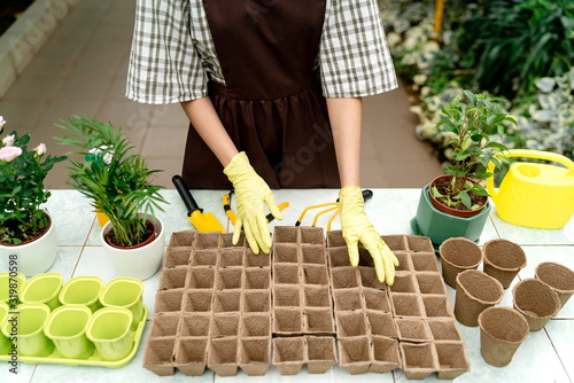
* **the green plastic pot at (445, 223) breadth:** 13 centimetres
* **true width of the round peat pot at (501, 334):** 8 centimetres
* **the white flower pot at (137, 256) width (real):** 12 centimetres
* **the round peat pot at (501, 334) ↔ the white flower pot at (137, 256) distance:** 65 centimetres
